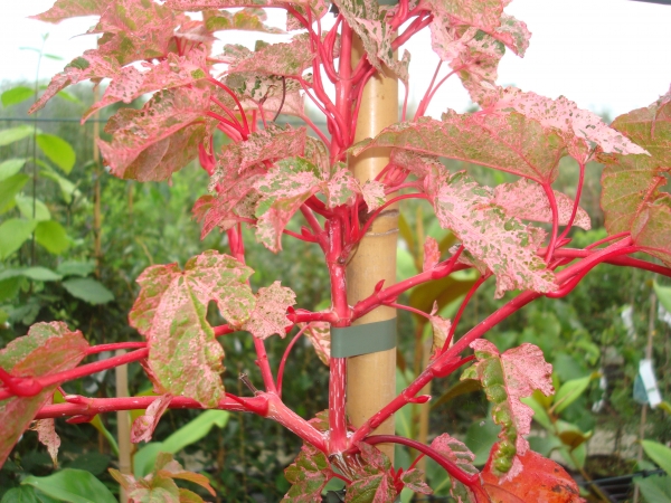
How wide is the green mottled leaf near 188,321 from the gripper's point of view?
0.043 metres
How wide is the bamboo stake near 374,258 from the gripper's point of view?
0.016 metres
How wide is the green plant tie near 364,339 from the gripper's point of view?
0.010 metres
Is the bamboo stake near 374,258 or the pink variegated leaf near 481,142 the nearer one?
the pink variegated leaf
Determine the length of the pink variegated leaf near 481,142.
0.064 metres
